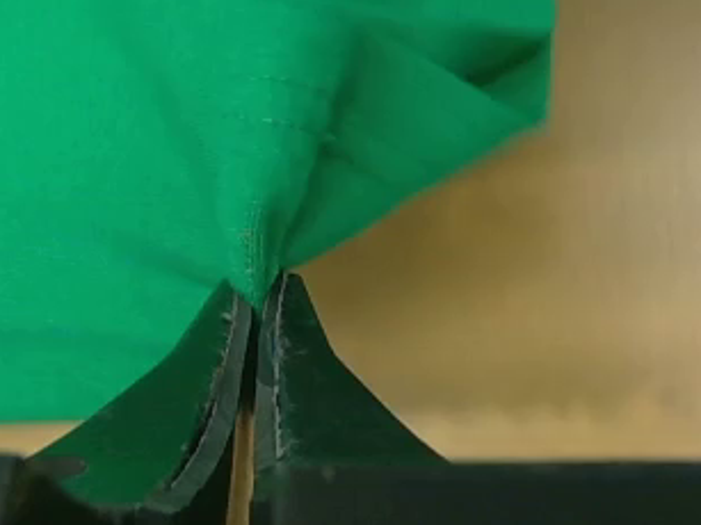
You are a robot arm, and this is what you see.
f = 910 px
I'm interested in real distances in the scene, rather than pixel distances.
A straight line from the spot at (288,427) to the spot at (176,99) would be 26.7 cm long.
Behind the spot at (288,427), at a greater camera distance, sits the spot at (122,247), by 26.1 cm.
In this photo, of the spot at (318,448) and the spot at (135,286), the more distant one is the spot at (135,286).
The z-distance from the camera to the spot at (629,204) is 30.2 cm.
